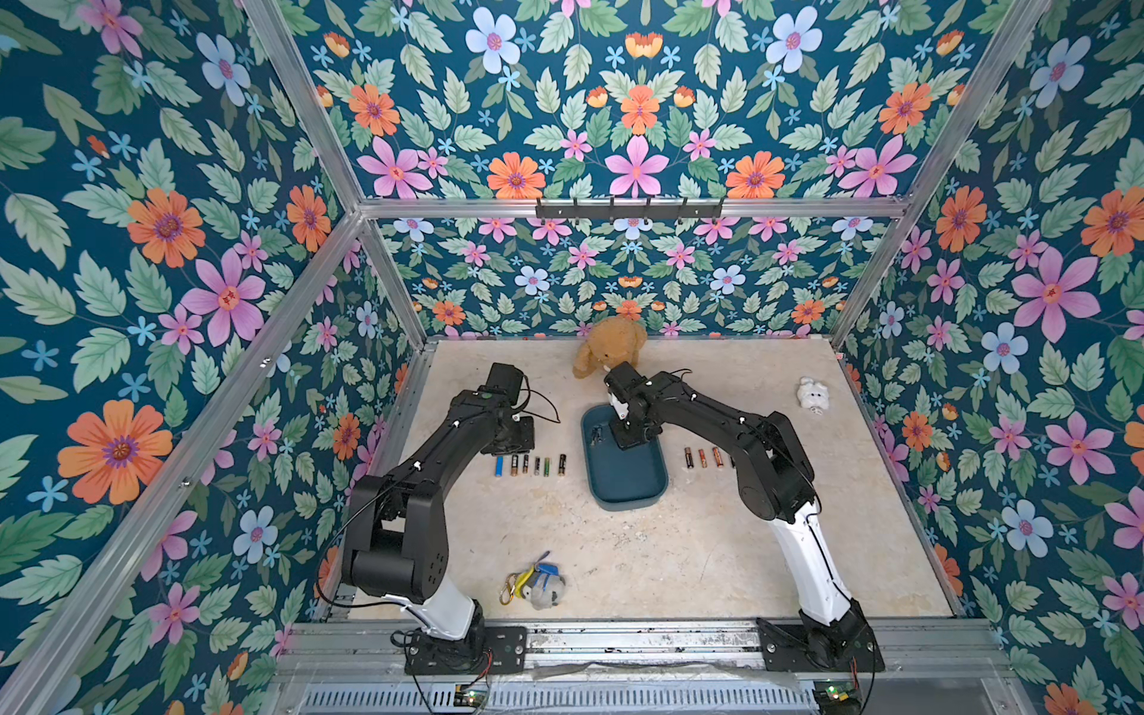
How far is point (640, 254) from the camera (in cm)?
106.4
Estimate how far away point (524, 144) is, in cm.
85.9
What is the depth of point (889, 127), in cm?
84.2
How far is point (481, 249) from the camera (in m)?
1.049
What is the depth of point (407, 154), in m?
0.872
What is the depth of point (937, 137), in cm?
85.6
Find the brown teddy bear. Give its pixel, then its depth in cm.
(609, 339), 98.2 cm
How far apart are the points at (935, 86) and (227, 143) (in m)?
1.181
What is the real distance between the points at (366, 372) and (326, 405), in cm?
15.4
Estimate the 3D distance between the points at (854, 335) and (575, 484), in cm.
86.3
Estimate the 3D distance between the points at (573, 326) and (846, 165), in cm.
73.8
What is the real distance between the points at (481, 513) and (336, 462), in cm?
32.5
